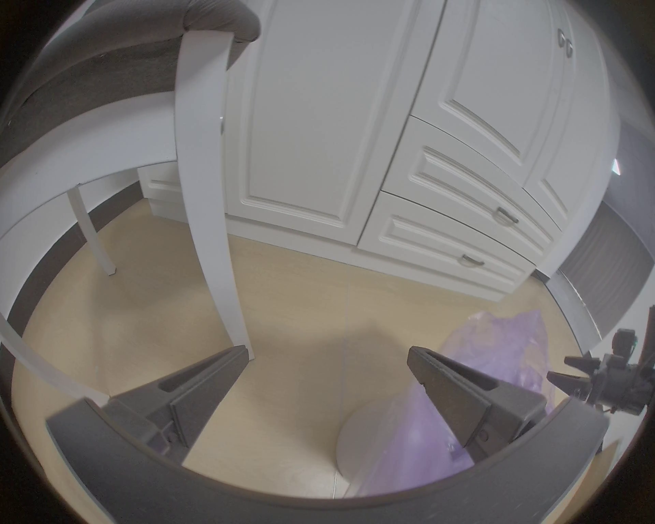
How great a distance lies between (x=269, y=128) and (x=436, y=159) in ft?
1.253

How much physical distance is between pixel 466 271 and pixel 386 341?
16.04 inches

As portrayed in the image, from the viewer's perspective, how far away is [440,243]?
473mm

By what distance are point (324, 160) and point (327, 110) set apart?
110 millimetres

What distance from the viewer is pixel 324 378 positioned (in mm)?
313

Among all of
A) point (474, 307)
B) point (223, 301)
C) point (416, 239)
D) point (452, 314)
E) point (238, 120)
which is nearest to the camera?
point (223, 301)

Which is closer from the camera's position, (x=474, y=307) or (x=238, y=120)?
(x=238, y=120)

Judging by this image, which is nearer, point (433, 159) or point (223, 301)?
point (223, 301)

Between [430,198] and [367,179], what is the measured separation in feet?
0.557

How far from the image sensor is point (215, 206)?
101mm

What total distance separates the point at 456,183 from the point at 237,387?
64.8 centimetres

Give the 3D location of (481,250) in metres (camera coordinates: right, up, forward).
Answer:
(0.512, 0.041, 0.468)

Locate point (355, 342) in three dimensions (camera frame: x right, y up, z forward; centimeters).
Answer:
(6.7, -18.6, 38.8)

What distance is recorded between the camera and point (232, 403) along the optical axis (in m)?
0.234

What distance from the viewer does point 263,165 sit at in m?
0.384

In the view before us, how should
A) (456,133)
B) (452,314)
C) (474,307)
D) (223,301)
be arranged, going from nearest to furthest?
1. (223,301)
2. (456,133)
3. (452,314)
4. (474,307)

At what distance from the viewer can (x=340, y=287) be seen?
0.503m

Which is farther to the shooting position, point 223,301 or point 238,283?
point 238,283

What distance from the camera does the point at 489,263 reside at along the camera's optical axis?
0.494m

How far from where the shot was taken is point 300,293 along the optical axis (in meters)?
0.456

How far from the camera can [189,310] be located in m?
0.331

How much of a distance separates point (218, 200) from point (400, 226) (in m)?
0.453

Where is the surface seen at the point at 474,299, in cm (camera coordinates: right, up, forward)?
(63.5, -15.6, 61.8)
